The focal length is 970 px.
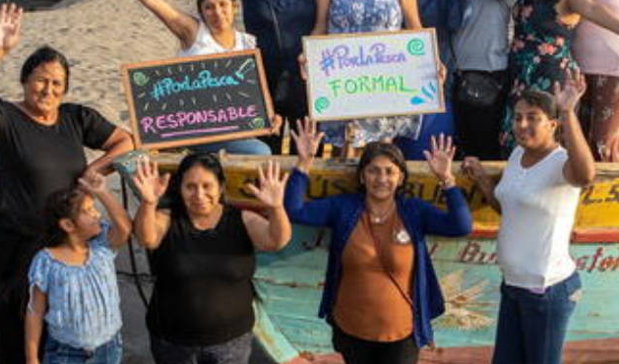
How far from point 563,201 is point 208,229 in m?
1.37

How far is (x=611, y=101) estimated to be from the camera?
4.86 m

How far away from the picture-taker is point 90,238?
389cm

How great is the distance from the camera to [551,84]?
4.56 meters

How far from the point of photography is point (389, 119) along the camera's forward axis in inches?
185

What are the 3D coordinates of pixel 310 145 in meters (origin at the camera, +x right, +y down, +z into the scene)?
(0.01, -0.15, 3.96)

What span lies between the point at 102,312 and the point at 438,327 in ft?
5.30

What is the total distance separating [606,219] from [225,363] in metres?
1.80

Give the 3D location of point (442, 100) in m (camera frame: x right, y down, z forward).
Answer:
(0.62, -0.38, 4.47)

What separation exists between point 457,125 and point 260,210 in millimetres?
1346

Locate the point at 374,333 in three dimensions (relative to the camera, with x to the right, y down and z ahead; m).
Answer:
(0.25, 0.59, 3.76)

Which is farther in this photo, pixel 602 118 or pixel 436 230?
pixel 602 118

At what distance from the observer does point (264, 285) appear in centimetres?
445

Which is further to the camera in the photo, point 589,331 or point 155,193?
point 589,331

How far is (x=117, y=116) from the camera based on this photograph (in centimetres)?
1062

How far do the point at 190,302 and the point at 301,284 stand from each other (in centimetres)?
78

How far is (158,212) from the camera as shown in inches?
150

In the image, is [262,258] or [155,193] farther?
[262,258]

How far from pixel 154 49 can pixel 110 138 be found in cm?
1035

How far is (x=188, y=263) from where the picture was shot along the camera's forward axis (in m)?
3.75

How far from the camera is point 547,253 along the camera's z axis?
3.64 metres
